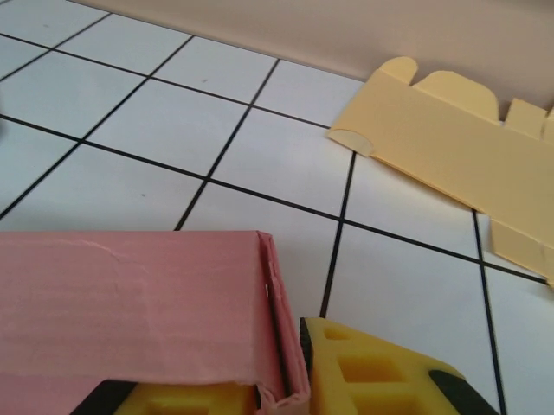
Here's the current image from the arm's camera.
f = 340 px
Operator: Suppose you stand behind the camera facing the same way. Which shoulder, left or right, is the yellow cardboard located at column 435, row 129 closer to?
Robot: right
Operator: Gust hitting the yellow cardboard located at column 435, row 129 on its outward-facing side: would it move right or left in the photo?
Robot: left
